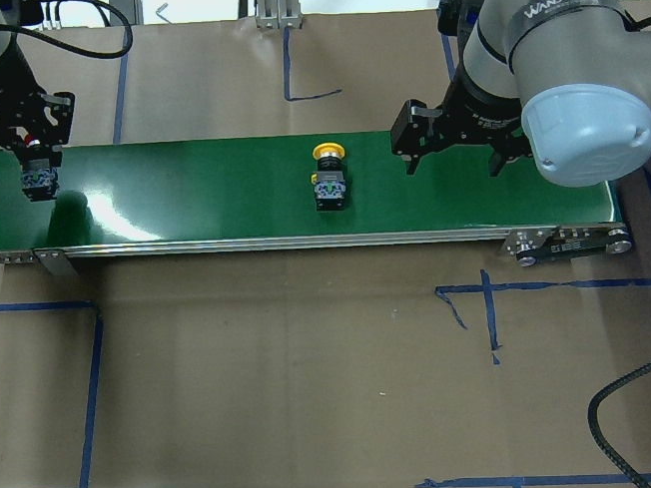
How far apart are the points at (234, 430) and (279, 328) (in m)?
0.139
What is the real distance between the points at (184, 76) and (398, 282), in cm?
45.9
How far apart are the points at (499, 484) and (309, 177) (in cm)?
42.6
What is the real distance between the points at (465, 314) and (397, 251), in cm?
11.8
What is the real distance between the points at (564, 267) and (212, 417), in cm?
47.6
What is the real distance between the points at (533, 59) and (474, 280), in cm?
43.2
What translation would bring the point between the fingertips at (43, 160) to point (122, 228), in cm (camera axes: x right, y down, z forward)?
8.9, 7.8, 2.7
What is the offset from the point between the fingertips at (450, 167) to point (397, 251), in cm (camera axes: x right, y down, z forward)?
-3.5, 8.3, 13.3
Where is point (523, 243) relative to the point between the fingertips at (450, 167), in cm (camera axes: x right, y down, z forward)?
11.3, 7.5, 9.2
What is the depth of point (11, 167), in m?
0.906
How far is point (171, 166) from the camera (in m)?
0.897
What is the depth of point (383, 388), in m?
0.829
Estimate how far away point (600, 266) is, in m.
0.873
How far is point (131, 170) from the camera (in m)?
0.899
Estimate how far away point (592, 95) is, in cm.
44.0
